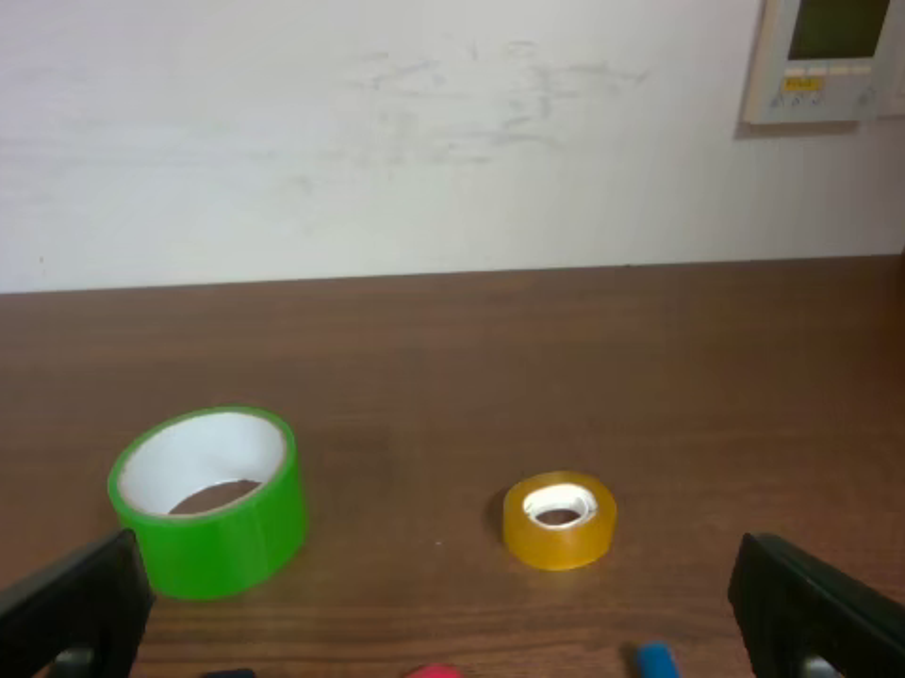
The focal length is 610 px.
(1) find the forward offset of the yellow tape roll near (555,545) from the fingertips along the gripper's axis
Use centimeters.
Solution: 15.7 cm
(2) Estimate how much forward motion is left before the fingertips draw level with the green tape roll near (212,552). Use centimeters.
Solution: 13.8 cm
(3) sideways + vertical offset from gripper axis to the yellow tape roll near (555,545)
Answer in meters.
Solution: right: 0.053 m; down: 0.144 m
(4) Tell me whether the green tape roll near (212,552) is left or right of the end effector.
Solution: left
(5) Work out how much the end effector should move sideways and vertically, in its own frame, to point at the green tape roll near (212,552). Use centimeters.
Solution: left: 10.6 cm; down: 13.3 cm
